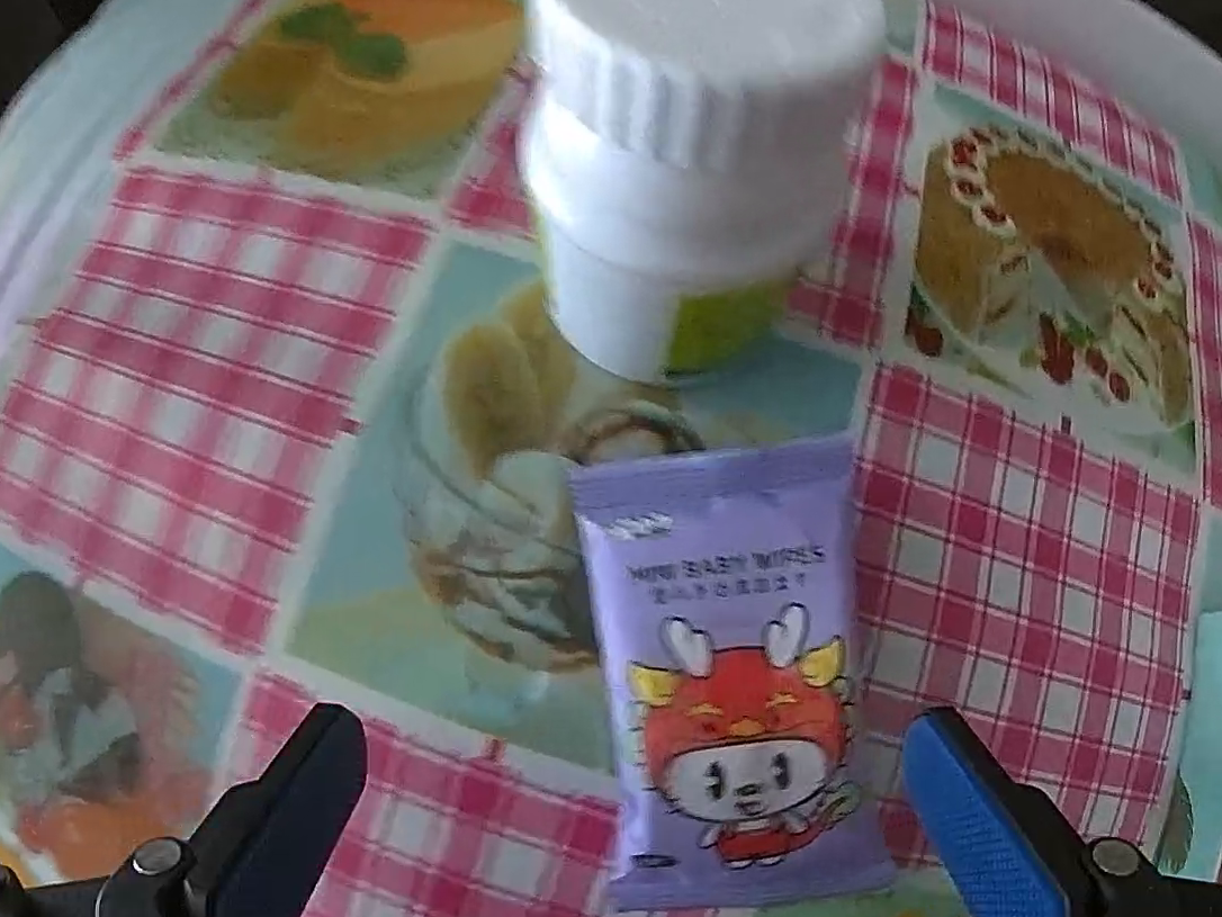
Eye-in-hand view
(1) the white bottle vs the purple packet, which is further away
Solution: The purple packet
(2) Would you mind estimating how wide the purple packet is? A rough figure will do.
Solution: 0.05 metres
